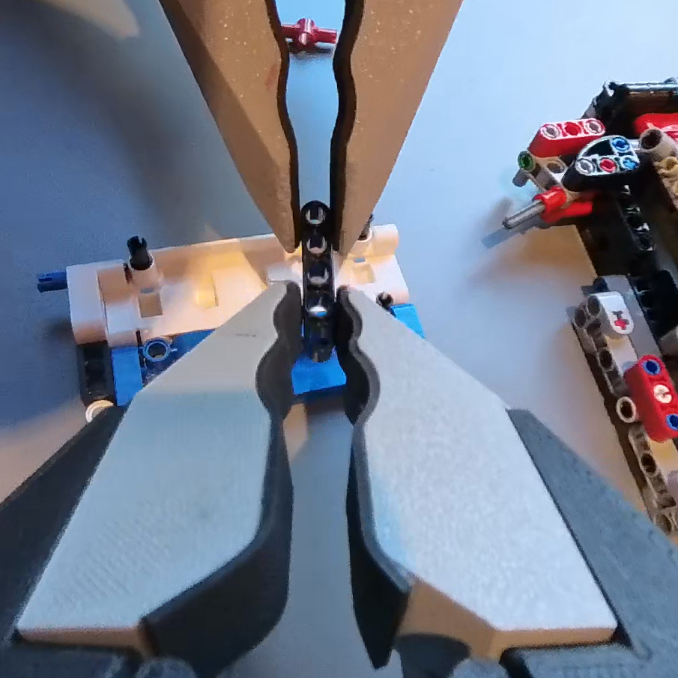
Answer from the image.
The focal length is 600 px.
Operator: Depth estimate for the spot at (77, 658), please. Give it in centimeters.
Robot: 6.0 centimeters
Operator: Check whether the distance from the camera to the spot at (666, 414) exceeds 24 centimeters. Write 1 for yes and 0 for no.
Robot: 0
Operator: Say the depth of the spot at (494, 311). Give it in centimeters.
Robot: 19.7 centimeters
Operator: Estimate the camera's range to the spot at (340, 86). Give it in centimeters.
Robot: 13.4 centimeters
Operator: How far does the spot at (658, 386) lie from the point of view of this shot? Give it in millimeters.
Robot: 169 millimeters
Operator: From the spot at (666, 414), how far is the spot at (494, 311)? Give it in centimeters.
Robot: 5.7 centimeters
